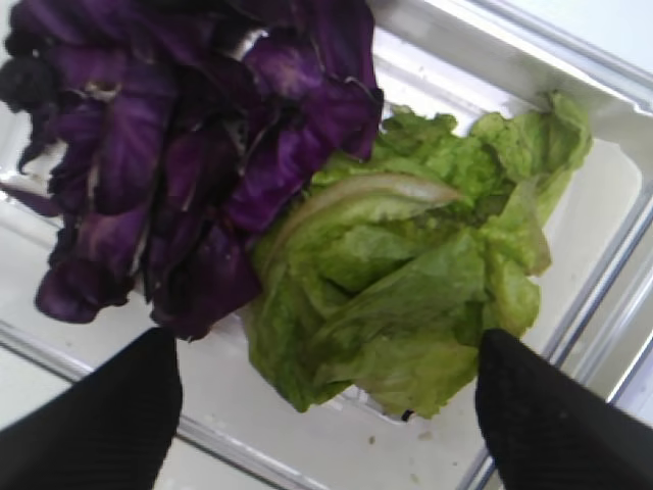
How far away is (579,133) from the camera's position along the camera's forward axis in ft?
0.47

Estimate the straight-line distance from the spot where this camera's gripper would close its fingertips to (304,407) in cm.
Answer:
4.1

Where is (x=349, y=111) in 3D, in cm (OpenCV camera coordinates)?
(0.6, -3.6, 15.1)

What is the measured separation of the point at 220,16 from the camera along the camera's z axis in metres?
0.15

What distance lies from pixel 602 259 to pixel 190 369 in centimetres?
15.2

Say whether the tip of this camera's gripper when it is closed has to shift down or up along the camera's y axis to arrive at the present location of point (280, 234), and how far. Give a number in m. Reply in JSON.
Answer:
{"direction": "up", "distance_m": 0.032}

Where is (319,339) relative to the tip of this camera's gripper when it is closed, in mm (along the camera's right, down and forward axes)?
(-3, 1, 34)

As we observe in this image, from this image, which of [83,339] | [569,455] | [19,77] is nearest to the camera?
[569,455]

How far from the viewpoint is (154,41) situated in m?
0.14

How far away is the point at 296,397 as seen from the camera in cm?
15.4

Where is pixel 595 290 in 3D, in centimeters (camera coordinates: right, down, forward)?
(9.1, 2.1, 17.1)

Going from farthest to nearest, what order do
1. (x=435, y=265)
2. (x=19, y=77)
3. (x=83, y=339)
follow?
1. (x=83, y=339)
2. (x=19, y=77)
3. (x=435, y=265)

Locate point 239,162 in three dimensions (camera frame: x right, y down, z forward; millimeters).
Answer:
(-26, -20, 146)

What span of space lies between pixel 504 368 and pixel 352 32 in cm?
10.6

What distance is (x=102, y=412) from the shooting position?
0.08 meters

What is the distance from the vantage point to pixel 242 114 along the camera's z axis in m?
0.14

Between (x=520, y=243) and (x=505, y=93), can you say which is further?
(x=505, y=93)

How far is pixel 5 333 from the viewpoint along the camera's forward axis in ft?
0.62

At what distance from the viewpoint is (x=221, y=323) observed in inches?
7.25

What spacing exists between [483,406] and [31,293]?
0.16m

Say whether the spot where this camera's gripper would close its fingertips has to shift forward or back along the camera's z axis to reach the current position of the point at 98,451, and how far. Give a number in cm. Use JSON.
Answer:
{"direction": "back", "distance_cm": 3.7}

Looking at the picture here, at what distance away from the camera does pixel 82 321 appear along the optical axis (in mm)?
150

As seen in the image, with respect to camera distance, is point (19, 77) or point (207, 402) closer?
point (19, 77)

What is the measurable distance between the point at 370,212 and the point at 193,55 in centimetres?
6.6

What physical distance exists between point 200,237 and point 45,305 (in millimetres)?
49

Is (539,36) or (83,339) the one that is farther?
(83,339)

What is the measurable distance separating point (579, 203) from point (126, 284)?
15.3cm
